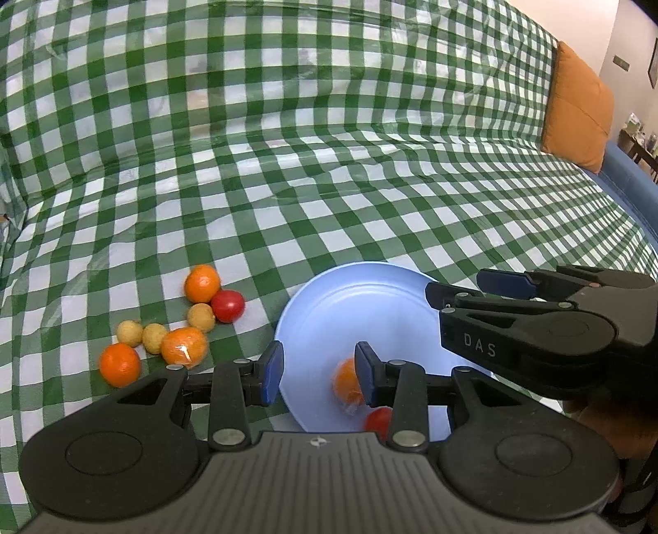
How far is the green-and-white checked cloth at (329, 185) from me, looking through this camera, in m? About 0.421 m
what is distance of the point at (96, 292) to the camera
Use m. About 0.262 m
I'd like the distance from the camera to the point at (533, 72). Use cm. About 60.8 cm
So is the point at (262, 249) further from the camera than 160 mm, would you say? Yes
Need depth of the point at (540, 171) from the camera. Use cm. About 64.2 cm
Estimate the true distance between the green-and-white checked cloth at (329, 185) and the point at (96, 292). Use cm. About 33.0 cm
